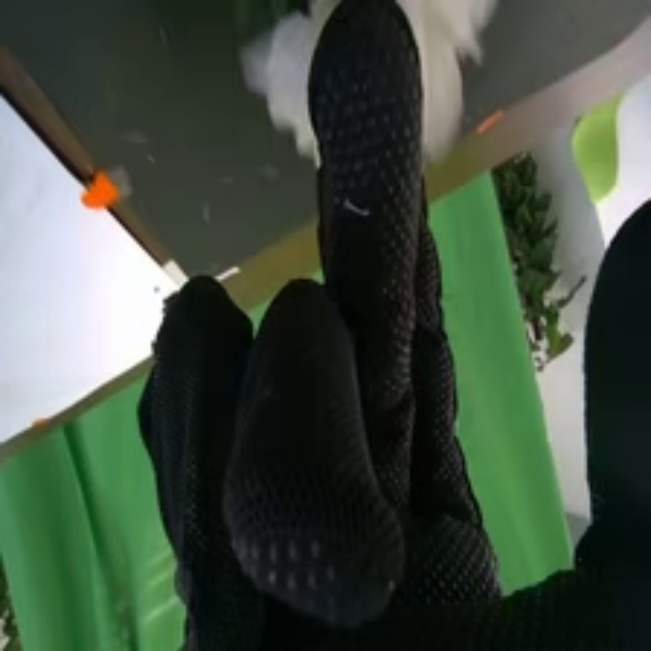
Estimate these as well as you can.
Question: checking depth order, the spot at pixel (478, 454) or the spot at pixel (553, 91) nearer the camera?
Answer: The closer one is the spot at pixel (553, 91).

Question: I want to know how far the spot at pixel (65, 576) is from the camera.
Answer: 42.8 in or so.

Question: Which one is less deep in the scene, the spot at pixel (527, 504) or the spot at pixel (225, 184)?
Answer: That would be the spot at pixel (225, 184).

